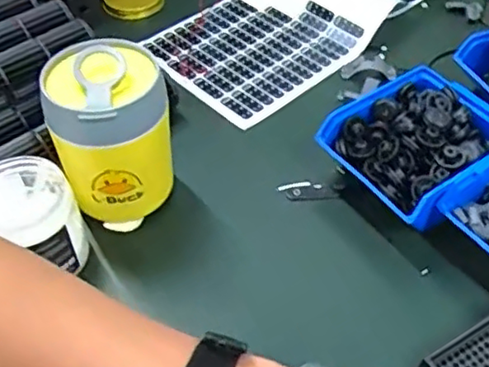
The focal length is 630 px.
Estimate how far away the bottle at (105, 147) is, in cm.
51.2
